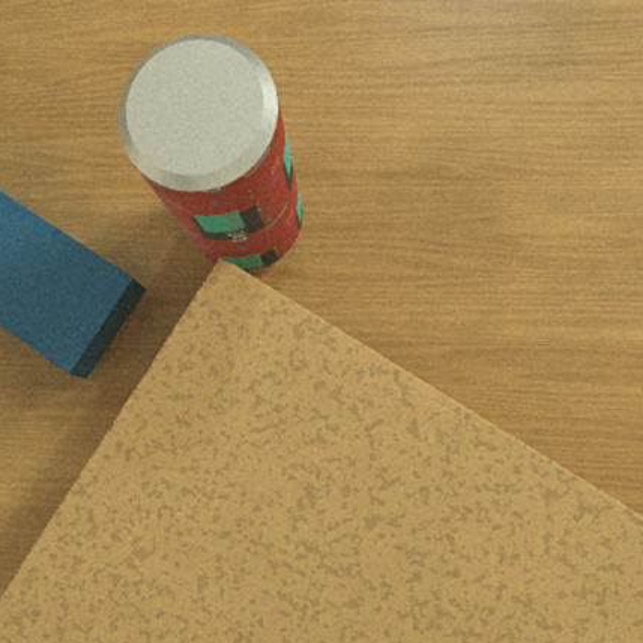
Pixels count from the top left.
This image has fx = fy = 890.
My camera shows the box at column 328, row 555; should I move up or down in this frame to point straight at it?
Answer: Down.
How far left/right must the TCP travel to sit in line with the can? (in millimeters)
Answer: 14 mm to the left.
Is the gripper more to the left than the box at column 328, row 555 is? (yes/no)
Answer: Yes.
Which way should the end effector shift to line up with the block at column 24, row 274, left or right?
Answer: Left.
